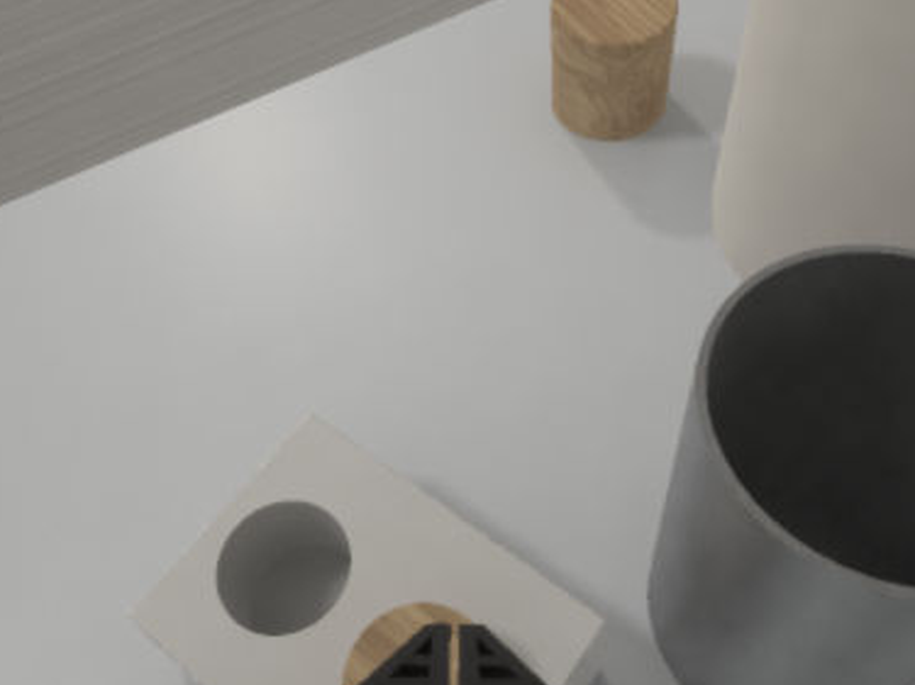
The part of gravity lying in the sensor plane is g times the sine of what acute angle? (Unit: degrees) 32
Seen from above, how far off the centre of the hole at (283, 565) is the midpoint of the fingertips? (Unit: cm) 5
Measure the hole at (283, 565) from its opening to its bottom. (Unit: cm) 3
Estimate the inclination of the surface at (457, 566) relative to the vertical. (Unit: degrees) 90
